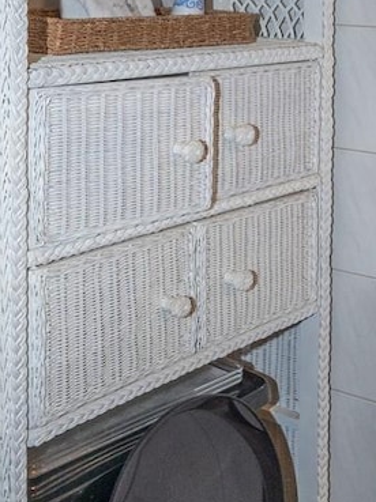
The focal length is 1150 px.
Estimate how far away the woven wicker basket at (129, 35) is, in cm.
153.8
